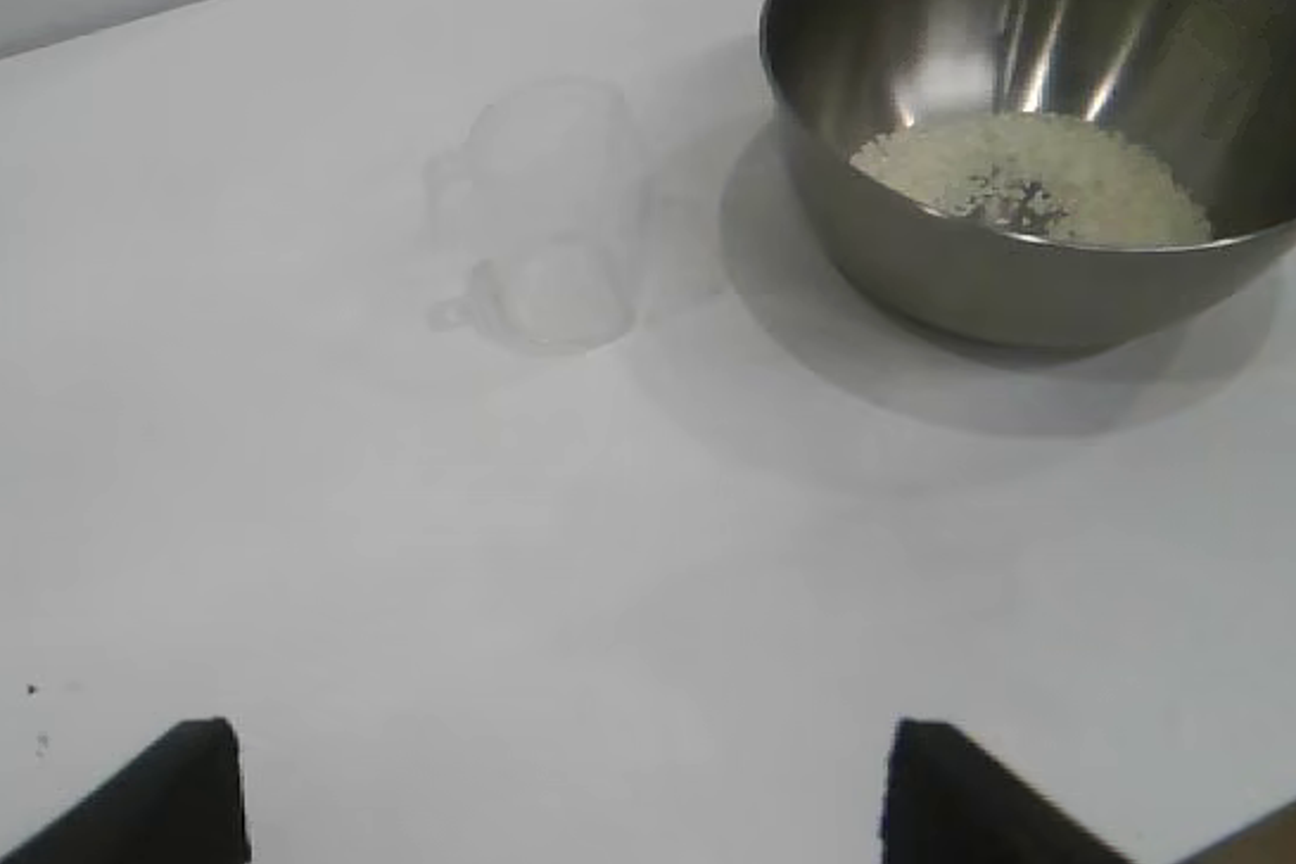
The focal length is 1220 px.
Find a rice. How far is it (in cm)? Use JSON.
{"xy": [1036, 174], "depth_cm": 50.3}
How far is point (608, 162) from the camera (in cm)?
52.5
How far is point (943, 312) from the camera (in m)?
0.428
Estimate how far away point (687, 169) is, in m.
0.521
